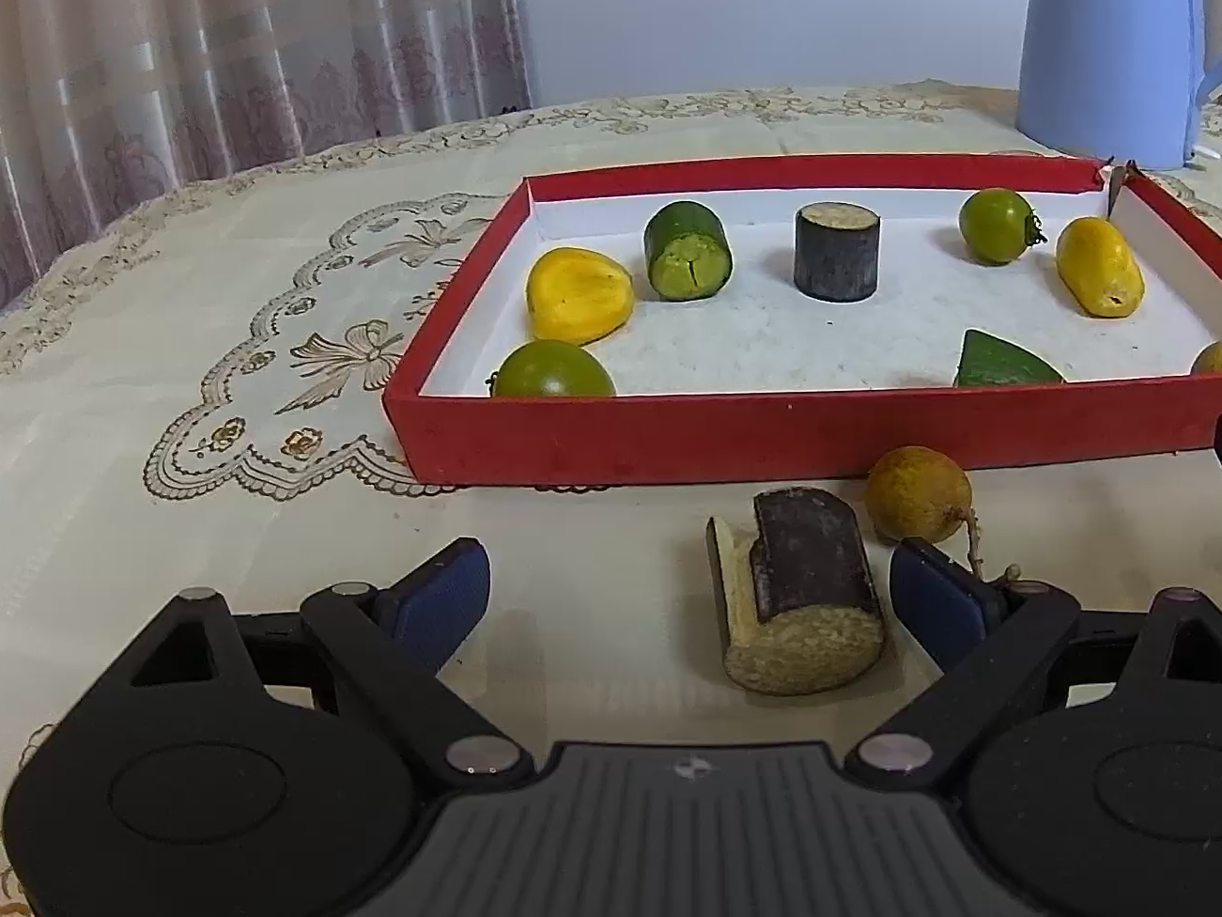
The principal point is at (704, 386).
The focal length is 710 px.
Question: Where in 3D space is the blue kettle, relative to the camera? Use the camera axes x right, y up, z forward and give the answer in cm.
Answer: (30.7, 21.3, 40.6)

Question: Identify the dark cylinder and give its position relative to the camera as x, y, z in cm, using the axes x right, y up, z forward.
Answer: (5.4, 5.3, 25.6)

